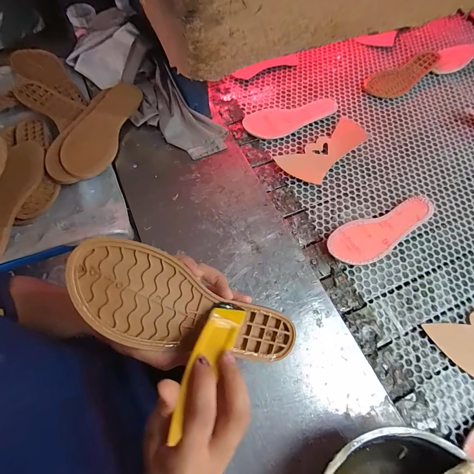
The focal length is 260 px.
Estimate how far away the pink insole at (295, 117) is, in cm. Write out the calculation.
Edges: (242, 126), (337, 108)
True size ~ 22.4 cm
Apparent size = sqrt((337 - 242)**2 + (126 - 108)**2) = 97 px
Depth = focal length * true size / apparent size = 260 * 22.4 / 97 = 60.0 cm
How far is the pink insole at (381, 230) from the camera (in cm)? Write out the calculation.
Edges: (328, 252), (434, 210)
True size ~ 21.0 cm
Apparent size = sqrt((434 - 328)**2 + (252 - 210)**2) = 114 px
Depth = focal length * true size / apparent size = 260 * 21.0 / 114 = 47.9 cm
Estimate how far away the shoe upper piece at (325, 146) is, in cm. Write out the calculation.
Edges: (288, 174), (365, 131)
True size ~ 19.1 cm
Apparent size = sqrt((365 - 288)**2 + (174 - 131)**2) = 88 px
Depth = focal length * true size / apparent size = 260 * 19.1 / 88 = 56.4 cm
